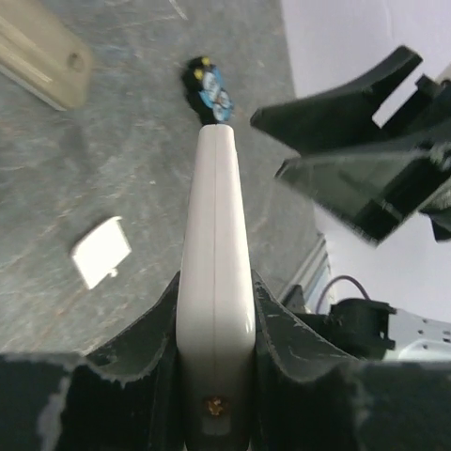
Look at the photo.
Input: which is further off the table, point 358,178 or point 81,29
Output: Point 358,178 is higher.
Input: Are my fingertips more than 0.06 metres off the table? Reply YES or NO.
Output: YES
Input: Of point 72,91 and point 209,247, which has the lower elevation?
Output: Point 72,91 is lower.
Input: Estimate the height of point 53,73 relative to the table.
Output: Its height is 0.021 metres.
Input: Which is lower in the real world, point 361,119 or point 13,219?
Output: Point 13,219 is lower.
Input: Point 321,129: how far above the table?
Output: Its height is 0.148 metres.
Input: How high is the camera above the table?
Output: The camera is at 0.221 metres.
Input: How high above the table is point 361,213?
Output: It's 0.177 metres up.
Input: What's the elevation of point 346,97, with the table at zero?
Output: It's 0.167 metres up.
